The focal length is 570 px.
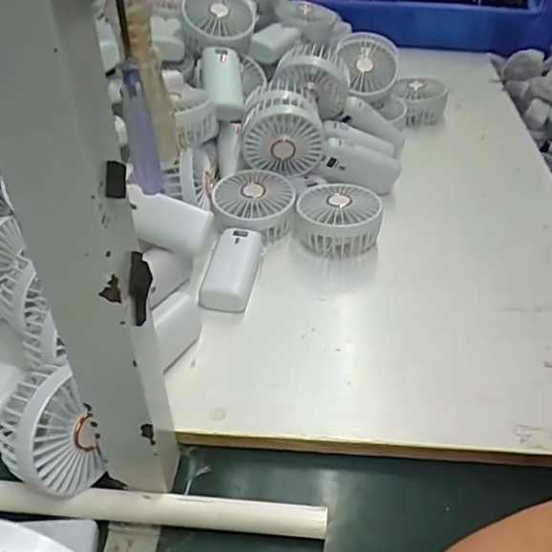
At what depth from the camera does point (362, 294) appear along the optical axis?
1.793 feet

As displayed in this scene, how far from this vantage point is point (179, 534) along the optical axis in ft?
1.281

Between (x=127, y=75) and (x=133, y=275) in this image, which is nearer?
(x=127, y=75)

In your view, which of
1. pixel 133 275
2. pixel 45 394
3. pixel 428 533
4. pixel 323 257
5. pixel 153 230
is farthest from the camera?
pixel 323 257

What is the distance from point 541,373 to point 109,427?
34.7 cm

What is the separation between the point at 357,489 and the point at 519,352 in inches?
7.36

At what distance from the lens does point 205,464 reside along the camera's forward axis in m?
0.432

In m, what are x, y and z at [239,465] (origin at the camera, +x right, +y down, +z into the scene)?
(-0.028, 0.143, 0.435)

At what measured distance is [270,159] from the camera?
2.039 feet

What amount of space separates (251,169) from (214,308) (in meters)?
0.186

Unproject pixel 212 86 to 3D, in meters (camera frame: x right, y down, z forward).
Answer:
(-0.074, -0.220, 0.666)

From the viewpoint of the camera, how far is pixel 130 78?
22.1 centimetres

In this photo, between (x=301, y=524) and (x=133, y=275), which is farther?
(x=301, y=524)

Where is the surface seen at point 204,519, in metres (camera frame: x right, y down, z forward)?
(-0.048, 0.164, 0.389)

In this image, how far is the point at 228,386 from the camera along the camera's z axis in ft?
1.525

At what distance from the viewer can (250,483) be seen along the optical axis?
424mm

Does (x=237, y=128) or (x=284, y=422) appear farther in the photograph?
(x=237, y=128)

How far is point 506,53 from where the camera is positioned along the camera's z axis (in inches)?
57.90

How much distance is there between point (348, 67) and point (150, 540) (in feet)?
1.764

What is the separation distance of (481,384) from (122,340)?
30.6 centimetres

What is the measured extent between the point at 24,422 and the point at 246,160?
0.366 metres

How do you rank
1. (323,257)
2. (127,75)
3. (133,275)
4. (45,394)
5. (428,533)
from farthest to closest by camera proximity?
(323,257) > (428,533) > (45,394) > (133,275) > (127,75)

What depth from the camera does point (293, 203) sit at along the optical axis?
586 mm
